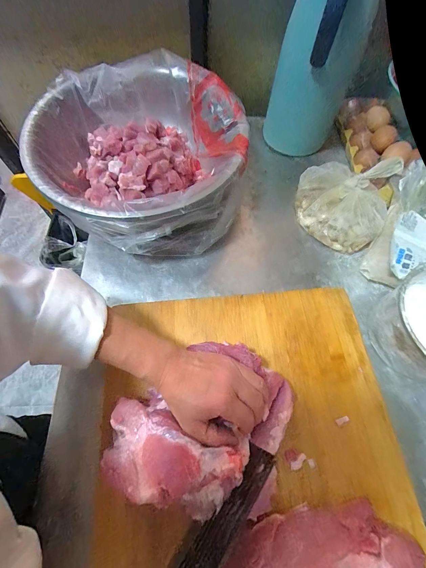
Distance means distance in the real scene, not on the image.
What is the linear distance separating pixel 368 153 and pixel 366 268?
230 mm

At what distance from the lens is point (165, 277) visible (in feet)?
1.456

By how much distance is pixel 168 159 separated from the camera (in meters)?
0.435

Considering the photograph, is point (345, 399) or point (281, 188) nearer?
point (345, 399)

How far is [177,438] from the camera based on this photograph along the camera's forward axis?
264mm

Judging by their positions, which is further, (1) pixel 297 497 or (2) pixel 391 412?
(2) pixel 391 412

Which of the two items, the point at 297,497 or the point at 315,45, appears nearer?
the point at 297,497

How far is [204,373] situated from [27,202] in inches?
63.48

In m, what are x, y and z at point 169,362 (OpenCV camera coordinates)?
(-0.048, 0.087, 0.293)

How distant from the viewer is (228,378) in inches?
11.10

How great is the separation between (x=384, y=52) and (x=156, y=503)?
2.386ft

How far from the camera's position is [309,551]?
25.7 cm

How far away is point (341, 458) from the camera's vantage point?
0.322 metres

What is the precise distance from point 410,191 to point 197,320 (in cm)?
42.3

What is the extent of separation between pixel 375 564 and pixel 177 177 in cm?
54.2

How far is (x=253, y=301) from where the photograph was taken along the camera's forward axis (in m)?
0.404

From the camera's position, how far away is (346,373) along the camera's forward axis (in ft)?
1.188

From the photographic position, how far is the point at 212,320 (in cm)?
39.6

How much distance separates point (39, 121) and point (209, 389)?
1.711 feet

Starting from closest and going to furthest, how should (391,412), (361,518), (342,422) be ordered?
(361,518) < (342,422) < (391,412)

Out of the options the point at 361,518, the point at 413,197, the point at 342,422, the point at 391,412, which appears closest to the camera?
the point at 361,518

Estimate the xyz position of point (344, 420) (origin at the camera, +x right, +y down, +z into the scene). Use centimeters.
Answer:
(16.9, 17.5, 33.7)

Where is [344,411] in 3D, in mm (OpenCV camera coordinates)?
(171, 165, 342)
